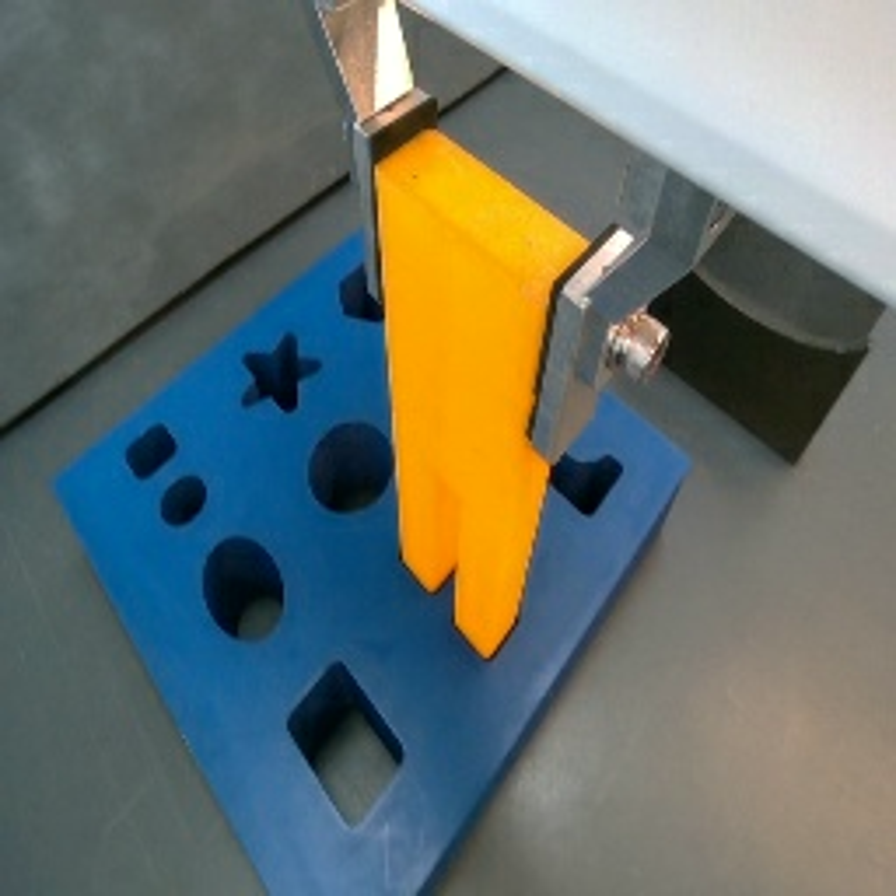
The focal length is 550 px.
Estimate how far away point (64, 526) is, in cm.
31.8
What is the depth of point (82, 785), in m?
0.252
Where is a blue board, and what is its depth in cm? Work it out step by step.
Position in the image: (260, 484)
Opposite edges: (113, 435), (544, 709)
Apparent span = √((544 - 113)² + (709 - 435)²) = 511 px
Actual span ≈ 23.5 cm
Distance from the camera = focal length × actual span / apparent span = 550 × 23.5 / 511 = 25.3 cm
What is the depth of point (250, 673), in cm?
22.4
